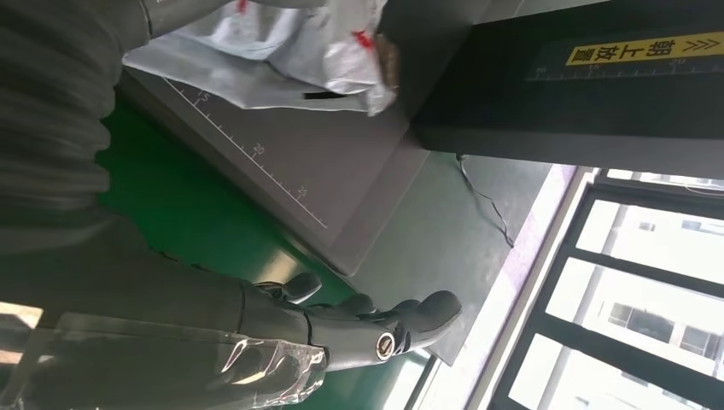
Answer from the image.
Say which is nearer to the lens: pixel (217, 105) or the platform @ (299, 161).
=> pixel (217, 105)
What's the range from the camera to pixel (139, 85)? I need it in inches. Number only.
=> 7.4
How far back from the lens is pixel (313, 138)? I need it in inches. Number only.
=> 10.4
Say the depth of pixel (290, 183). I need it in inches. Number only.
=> 10.1
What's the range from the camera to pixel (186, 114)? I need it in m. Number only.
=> 0.202
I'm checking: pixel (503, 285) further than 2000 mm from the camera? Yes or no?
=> no
